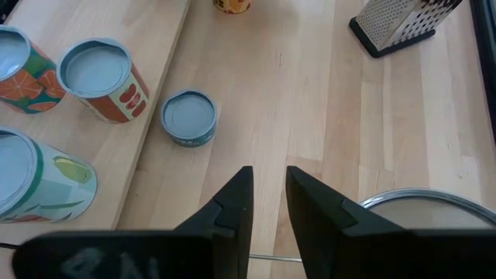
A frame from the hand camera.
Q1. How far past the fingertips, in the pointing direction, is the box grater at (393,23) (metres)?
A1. 0.272

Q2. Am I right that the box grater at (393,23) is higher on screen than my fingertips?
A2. yes

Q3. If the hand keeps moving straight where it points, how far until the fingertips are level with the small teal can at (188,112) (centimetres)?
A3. 19.5

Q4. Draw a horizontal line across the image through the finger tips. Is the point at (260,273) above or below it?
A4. below

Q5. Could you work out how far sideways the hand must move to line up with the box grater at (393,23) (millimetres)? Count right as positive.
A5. 186

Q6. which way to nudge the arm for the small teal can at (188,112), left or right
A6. left

